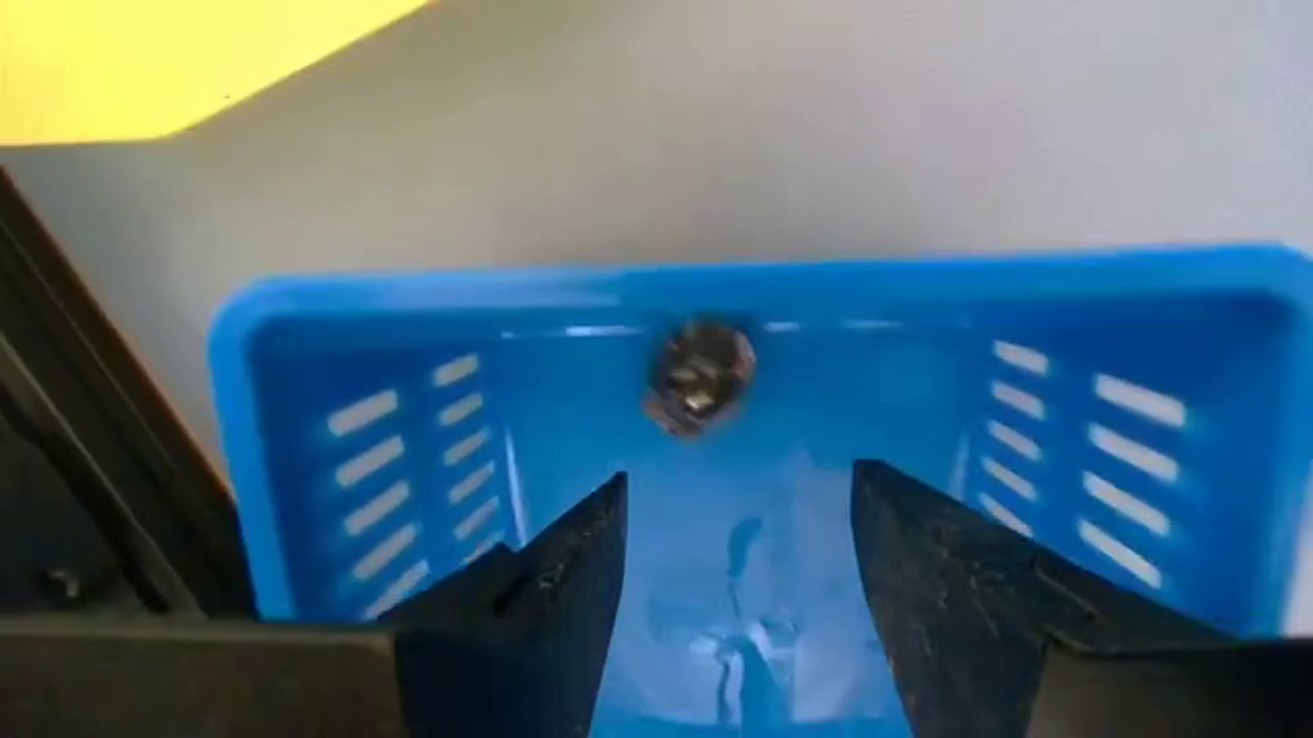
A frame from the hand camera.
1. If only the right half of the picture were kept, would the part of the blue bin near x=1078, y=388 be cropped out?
no
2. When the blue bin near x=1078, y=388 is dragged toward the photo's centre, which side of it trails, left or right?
right
